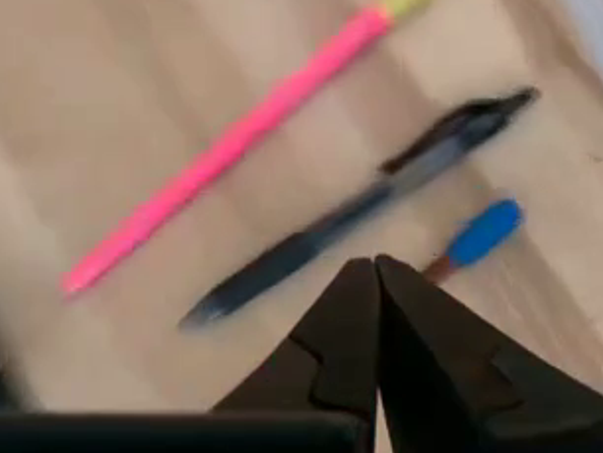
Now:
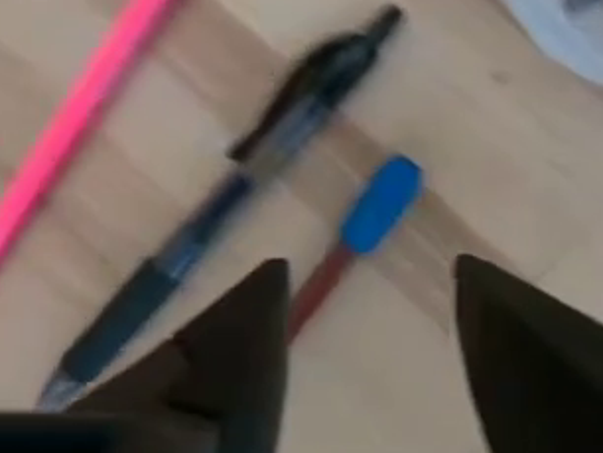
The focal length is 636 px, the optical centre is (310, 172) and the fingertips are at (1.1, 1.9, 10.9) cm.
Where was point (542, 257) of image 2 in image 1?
[602, 305]
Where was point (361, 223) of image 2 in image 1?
[465, 244]
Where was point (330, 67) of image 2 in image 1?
[471, 122]
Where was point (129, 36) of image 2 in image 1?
[321, 66]
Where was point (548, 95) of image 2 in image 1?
out of view
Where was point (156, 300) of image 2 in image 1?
[298, 262]
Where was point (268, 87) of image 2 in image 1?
[419, 126]
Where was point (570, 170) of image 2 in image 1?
out of view
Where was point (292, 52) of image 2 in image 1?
[443, 105]
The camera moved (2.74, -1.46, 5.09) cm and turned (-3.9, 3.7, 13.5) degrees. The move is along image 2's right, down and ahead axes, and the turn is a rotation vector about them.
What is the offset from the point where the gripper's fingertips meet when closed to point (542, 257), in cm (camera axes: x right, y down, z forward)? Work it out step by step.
In image 1: (602, 305)
Lens distortion: small
Corrected for the turn = (602, 305) rotated by (3.9, -3.7, -13.5) degrees = (569, 194)
Shift in y = 194 − 257 = -63 px
Pixels from centre = 194 − 172 = 22 px
Depth = (focal length × move down − pixels from centre × move ahead) / shift = (636 × (-1.46) − 22 × 5.09) / (-63) = (-928.56 − 111.98) / (-63) = -1040.54 / (-63) = 16.5 cm
Right of the camera = (x − centre x) × depth / focal length = (542 − 310) × 16.5 / 636 = 6.0 cm
Down from the camera = (y − centre y) × depth / focal length = (257 − 172) × 16.5 / 636 = 2.2 cm
Offset = (right, down, depth) − fingertips = (6.0, 2.2, 16.5) − (1.1, 1.9, 10.9) = (4.9, 0.3, 5.6) cm
Is that point where the fingertips would close? no
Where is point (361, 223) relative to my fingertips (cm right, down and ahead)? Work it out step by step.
In image 1: (465, 244)
Lens distortion: small
Corrected for the turn = (465, 244) rotated by (3.9, -3.7, -13.5) degrees = (429, 167)
Shift in x = 429 − 361 = 68 px
Pixels from centre = 429 − 310 = 119 px
Depth = (focal length × move right − pixels from centre × move ahead) / shift = (636 × 2.74 − 119 × 5.09) / 68 = (1742.64 − 605.71) / 68 = 1136.93 / 68 = 16.7 cm
Right of the camera = (x − centre x) × depth / focal length = (361 − 310) × 16.7 / 636 = 1.3 cm
Down from the camera = (y − centre y) × depth / focal length = (223 − 172) × 16.7 / 636 = 1.3 cm
Offset = (right, down, depth) − fingertips = (1.3, 1.3, 16.7) − (1.1, 1.9, 10.9) = (0.2, -0.6, 5.8) cm
Is that point where the fingertips would close? no
